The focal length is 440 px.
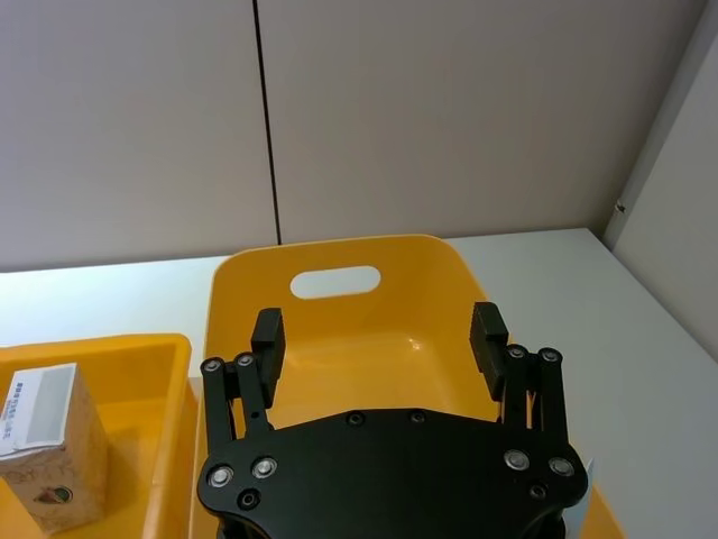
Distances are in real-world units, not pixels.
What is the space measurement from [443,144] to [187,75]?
0.243 meters

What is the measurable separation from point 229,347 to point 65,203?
0.831 ft

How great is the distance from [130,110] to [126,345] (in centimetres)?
21.0

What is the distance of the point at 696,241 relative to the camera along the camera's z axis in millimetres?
399

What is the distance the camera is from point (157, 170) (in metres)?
0.425

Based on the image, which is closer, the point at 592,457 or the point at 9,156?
the point at 592,457

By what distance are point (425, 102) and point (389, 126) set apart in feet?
0.129

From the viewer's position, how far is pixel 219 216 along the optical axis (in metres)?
0.467

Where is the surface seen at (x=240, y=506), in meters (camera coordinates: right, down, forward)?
(-0.028, 0.055, 0.101)

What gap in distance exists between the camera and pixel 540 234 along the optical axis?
53.1 cm

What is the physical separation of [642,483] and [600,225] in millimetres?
315

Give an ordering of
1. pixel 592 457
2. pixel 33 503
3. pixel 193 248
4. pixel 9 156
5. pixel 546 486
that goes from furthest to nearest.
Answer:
pixel 193 248 > pixel 9 156 > pixel 592 457 > pixel 33 503 > pixel 546 486

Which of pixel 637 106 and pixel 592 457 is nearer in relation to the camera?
pixel 592 457

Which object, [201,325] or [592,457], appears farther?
[201,325]

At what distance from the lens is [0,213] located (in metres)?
0.438

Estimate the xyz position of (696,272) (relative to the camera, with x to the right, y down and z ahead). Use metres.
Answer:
(0.308, 0.004, 0.401)

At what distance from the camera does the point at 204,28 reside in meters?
0.353

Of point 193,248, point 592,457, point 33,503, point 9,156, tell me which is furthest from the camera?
point 193,248

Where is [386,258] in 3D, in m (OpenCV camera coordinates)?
(0.021, -0.007, 0.366)

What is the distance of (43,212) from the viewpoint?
44.2cm

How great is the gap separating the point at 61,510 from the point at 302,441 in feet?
0.799

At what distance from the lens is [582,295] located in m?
0.457

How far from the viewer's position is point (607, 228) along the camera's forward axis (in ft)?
1.737
